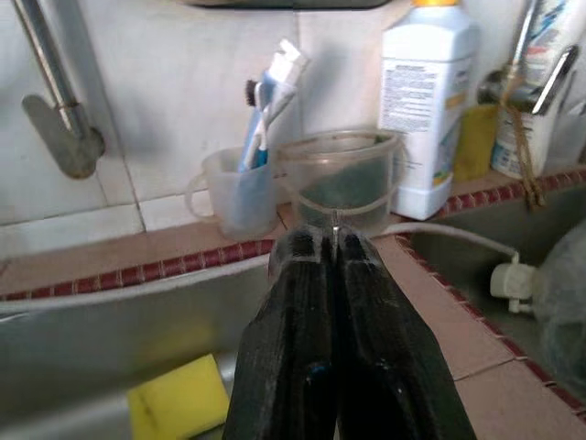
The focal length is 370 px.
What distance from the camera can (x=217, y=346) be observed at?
402 mm

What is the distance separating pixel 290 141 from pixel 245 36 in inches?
4.61

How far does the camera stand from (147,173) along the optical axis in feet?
1.258

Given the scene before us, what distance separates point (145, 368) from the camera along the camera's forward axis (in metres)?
0.387

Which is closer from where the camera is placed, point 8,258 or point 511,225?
point 8,258

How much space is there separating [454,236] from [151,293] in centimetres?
32.7

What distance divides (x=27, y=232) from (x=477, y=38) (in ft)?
1.597

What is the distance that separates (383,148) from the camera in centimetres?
34.5

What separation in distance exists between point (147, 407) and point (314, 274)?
1.220 feet

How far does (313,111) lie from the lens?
41.2 centimetres

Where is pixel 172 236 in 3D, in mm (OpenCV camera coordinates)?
(-136, 18, 399)

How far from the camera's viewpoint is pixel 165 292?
34.6cm

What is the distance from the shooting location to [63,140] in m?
0.278

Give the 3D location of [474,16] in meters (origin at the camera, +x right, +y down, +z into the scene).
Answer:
(0.207, -0.236, 0.424)

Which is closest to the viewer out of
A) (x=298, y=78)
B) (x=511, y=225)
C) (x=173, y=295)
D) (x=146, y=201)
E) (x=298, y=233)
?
(x=298, y=233)

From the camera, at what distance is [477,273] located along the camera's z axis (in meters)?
0.487

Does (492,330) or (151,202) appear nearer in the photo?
(492,330)

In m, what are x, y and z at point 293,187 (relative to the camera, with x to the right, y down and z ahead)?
(-0.004, -0.029, 0.338)

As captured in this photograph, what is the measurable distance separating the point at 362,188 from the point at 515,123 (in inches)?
10.39

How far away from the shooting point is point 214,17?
338 millimetres

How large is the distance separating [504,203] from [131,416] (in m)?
0.487

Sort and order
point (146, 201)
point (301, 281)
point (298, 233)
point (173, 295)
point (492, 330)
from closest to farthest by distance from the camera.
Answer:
1. point (301, 281)
2. point (298, 233)
3. point (492, 330)
4. point (173, 295)
5. point (146, 201)

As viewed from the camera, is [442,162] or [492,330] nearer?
[492,330]
